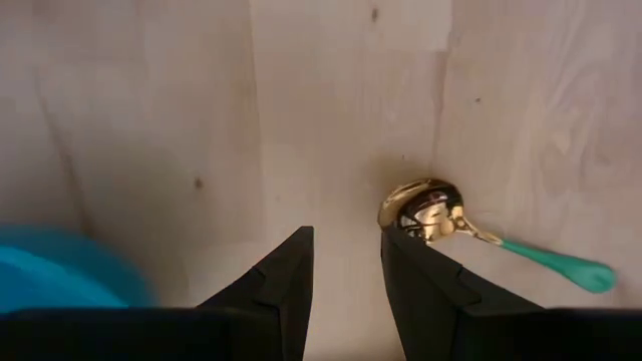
From the tips of the fingers, how far forward along the approach axis is the spoon located at (440, 217)? In m, please. Digits only. 0.061
Does the spoon located at (440, 217) lie left or right of the jaws? right
